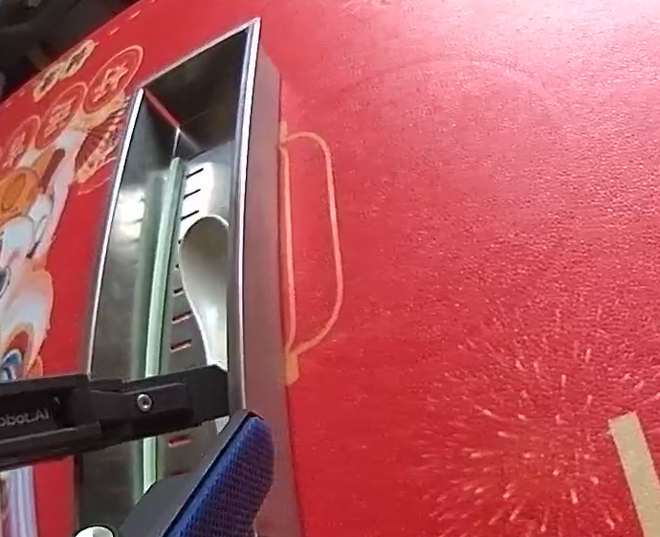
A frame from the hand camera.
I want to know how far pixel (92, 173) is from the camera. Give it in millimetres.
About 421 mm.
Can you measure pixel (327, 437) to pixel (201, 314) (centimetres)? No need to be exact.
About 8 cm.
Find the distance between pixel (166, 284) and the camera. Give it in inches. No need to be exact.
About 12 in.
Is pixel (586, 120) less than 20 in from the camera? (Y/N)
Y.
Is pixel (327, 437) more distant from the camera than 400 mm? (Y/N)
N.
